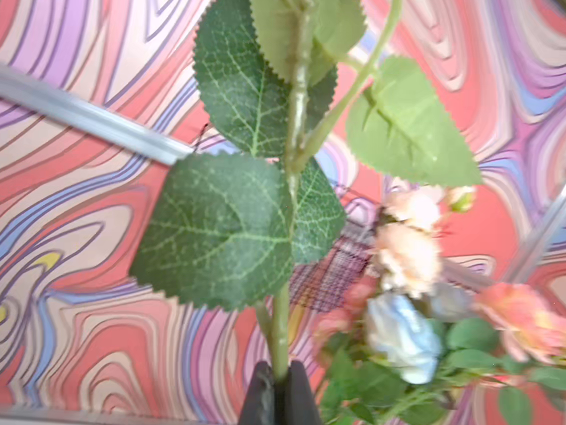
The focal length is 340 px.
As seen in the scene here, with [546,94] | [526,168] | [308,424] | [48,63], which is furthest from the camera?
[526,168]

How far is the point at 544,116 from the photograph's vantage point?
69.0cm

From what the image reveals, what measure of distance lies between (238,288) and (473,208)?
770 mm

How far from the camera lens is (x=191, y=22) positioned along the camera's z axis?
0.443m

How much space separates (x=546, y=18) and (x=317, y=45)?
2.539 feet

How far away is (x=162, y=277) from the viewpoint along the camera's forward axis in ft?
0.203

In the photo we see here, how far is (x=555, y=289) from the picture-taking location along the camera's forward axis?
740 mm

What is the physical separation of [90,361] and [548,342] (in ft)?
2.056

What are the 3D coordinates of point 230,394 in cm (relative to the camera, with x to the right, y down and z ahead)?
(-10.7, 34.1, 69.2)

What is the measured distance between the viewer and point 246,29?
0.084 meters

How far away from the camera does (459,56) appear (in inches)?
23.53

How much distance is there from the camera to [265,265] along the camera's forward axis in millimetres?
69

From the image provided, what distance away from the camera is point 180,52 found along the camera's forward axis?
45.0 centimetres

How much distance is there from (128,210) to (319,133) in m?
0.486

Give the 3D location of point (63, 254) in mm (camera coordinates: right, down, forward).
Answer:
(-329, 58, 496)

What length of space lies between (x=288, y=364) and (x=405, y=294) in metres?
0.298

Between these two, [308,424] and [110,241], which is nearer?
[308,424]

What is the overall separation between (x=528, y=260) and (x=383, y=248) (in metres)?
0.616

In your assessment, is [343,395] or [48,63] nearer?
[343,395]

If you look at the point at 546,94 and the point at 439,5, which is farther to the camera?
the point at 546,94

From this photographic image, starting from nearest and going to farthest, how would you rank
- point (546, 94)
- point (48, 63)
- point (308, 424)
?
point (308, 424), point (48, 63), point (546, 94)

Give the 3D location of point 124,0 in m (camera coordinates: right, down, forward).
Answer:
(-0.204, -0.253, 0.408)

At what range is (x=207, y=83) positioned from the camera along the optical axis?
3.30 inches
